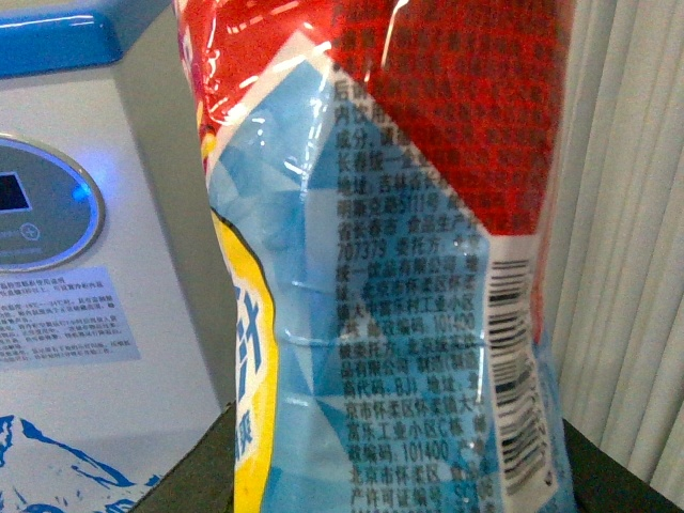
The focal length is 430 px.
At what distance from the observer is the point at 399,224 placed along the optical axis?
6.0cm

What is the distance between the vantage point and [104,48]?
0.659 feet

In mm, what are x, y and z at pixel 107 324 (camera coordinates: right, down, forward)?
(-153, 41, 275)

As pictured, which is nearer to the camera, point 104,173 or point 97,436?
point 104,173

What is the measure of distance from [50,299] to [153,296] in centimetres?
6.4

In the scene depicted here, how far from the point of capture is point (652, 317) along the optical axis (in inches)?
16.10

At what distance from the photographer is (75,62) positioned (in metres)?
0.202

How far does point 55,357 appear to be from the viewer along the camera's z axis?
28.6cm

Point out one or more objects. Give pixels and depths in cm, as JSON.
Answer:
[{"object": "pale pleated curtain", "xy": [631, 213], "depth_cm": 41.9}]

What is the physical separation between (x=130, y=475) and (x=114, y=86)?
30.3cm

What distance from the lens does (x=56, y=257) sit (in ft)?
0.820

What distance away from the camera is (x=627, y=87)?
40.6 centimetres

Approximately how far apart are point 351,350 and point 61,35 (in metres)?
0.222

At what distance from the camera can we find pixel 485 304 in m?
0.062

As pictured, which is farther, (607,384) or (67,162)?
(607,384)

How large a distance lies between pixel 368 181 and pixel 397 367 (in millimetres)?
27

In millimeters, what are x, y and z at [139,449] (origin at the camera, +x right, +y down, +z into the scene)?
(-160, 148, 332)

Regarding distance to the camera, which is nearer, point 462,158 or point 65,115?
point 462,158
